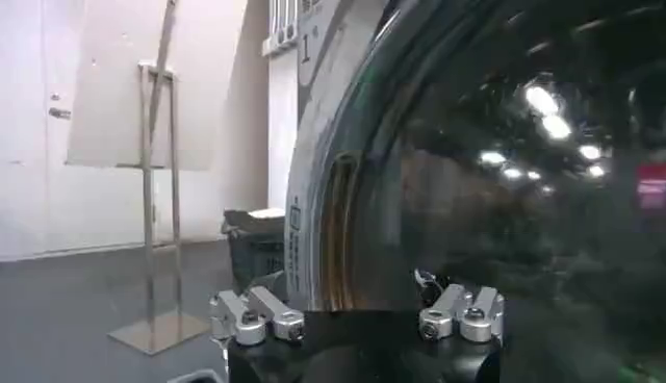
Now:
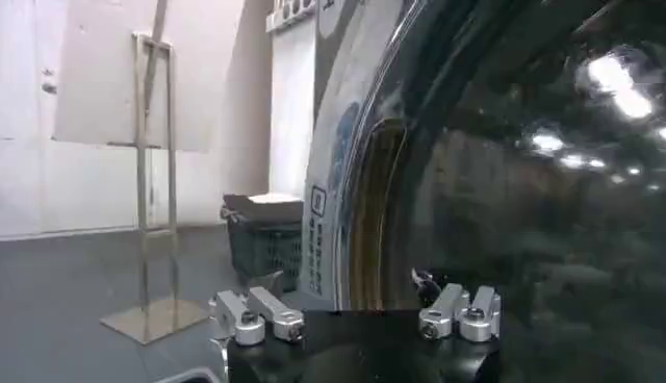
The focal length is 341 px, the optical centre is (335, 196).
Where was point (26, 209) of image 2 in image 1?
[33, 229]
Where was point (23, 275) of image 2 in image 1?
[31, 293]
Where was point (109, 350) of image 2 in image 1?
[118, 361]
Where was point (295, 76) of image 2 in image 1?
[290, 97]
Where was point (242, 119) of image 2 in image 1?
[241, 137]
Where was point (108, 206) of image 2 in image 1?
[112, 225]
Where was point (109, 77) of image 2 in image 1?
[118, 104]
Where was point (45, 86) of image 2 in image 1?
[52, 111]
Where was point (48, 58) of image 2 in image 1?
[56, 84]
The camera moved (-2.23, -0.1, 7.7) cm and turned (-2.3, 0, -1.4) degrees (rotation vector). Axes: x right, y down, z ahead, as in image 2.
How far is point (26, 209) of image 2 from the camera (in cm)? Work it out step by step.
In image 1: (33, 229)
Lens distortion: small
Corrected for the turn = (33, 229) rotated by (2.3, 0, 1.4) degrees = (33, 208)
Shift in x = 33 - 26 = 7 px, too small to triangulate
Depth ≈ 230.4 cm
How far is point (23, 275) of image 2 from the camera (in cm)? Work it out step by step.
In image 1: (31, 293)
Lens distortion: small
Corrected for the turn = (31, 293) rotated by (2.3, 0, 1.4) degrees = (32, 271)
Shift in x = 32 - 23 = 9 px, too small to triangulate
Depth ≈ 168.3 cm
